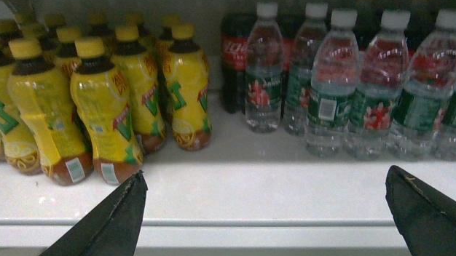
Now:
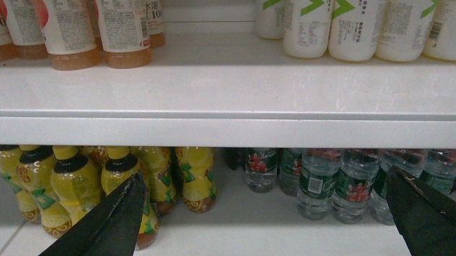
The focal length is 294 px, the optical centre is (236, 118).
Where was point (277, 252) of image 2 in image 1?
[282, 188]
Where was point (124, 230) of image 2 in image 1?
on the gripper
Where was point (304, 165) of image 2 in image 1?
[314, 86]
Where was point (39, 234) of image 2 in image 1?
[5, 171]
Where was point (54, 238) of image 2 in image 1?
[20, 173]
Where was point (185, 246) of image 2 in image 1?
[174, 182]
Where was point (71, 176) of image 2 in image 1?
[33, 81]
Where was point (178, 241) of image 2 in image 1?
[165, 177]
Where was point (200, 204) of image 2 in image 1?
[192, 138]
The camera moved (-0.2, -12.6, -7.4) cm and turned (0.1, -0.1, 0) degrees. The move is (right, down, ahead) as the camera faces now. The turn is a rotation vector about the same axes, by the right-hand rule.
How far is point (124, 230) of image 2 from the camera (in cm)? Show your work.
Match in image 1: it moves with the camera, so can't triangulate
Estimated depth ≈ 8.2 cm
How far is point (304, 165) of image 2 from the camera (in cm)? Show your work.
Match in image 1: (314, 86)
Lens distortion: small
Corrected for the turn = (314, 86) rotated by (-0.1, 0.1, 0) degrees = (315, 87)
Disparity in y = 87 − 165 = -78 px
Pixels from centre = 87 − 118 = -31 px
Depth = (focal length × move down − pixels from centre × move ahead) ÷ disparity = (294 × (-12.6) − (-31) × (-7.4)) ÷ (-78) = (-3704.4 − 229.4) ÷ (-78) = -3933.8 ÷ (-78) = 50.4 cm
